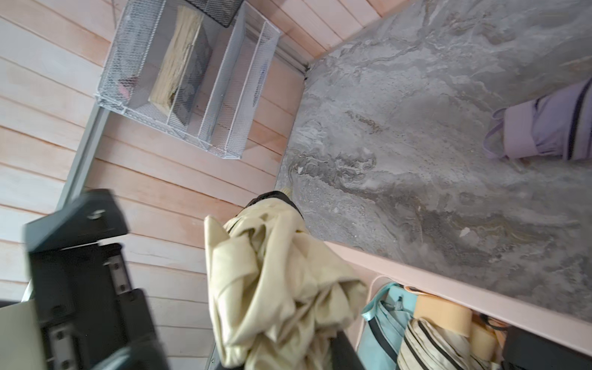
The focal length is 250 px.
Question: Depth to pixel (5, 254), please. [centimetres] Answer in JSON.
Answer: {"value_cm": 48.3}

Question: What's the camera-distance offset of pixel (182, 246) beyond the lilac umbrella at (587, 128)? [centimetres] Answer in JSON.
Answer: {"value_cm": 44.0}

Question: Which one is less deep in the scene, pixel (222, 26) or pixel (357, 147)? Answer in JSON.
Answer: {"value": "pixel (357, 147)"}

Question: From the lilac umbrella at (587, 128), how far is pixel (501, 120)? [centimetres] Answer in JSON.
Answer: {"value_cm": 8.3}

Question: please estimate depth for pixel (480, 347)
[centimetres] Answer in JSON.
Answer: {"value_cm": 22.2}

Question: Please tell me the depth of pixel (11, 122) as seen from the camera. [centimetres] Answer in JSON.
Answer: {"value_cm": 48.6}

